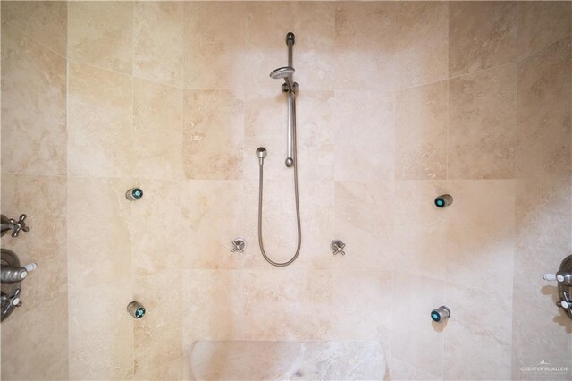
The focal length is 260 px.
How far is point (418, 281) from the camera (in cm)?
113.9
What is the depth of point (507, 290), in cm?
96.9
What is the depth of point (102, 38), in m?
0.998
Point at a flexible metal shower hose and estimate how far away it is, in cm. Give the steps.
Location: (298, 205)
Edge pixels: (276, 266), (292, 94)
Apparent size = √((292 - 276)² + (266 - 94)²) = 173 px
Actual size ≈ 78.0 cm
Depth = focal length × actual size / apparent size = 260 × 78.0 / 173 = 117.2 cm
